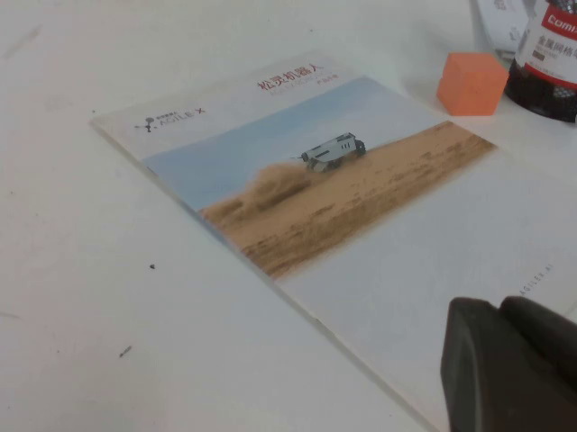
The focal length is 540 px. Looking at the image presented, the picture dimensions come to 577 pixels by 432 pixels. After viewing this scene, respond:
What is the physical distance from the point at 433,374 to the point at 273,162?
0.182 metres

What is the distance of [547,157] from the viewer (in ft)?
1.324

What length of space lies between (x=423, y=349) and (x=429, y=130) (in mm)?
213

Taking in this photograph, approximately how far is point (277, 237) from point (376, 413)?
0.117 metres

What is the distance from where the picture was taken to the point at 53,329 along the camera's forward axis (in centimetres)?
25.8

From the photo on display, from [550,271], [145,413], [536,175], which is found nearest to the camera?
[145,413]

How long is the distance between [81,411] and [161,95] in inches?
10.80

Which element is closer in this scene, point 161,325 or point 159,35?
point 161,325

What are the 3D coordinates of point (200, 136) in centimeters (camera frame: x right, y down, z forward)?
(-5.9, -6.3, 39.3)

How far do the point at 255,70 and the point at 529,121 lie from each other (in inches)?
9.11

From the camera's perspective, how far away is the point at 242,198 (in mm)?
342

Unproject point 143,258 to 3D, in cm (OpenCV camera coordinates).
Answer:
(-7.5, 1.9, 29.7)

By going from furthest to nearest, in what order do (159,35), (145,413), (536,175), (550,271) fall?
(159,35) > (536,175) > (550,271) > (145,413)

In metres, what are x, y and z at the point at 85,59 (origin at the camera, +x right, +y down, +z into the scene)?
(-0.169, -0.140, 0.471)

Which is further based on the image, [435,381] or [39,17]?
[39,17]

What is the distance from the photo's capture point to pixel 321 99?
44.9 cm

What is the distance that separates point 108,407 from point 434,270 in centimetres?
18.1

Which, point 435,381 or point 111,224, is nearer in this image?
point 435,381

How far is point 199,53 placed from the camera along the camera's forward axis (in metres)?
0.499

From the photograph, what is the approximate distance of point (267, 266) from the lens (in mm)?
297

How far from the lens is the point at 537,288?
0.984 ft

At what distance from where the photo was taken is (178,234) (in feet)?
1.029

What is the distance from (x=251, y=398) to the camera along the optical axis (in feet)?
0.779
